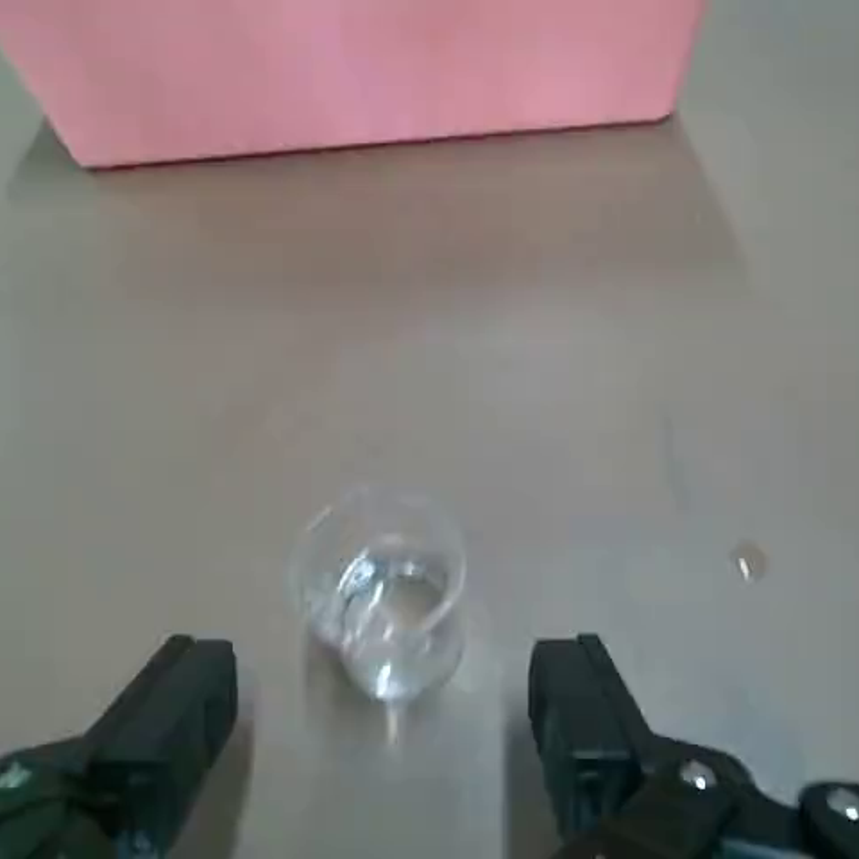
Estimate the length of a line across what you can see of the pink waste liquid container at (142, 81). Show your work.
Physical size: about 29.6 cm
Edge pixels: (25, 83), (680, 83)
Size in pixels = 680 - 25 = 655 px
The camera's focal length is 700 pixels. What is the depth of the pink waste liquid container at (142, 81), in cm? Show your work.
Depth = focal length * physical size / size in pixels = 700 * 29.6 / 655 = 31.6 cm
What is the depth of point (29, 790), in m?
0.090
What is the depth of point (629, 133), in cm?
33.1
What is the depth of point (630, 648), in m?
0.185
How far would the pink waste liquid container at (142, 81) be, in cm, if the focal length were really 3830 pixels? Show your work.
Depth = focal length * physical size / size in pixels = 3830 * 29.6 / 655 = 173.1 cm
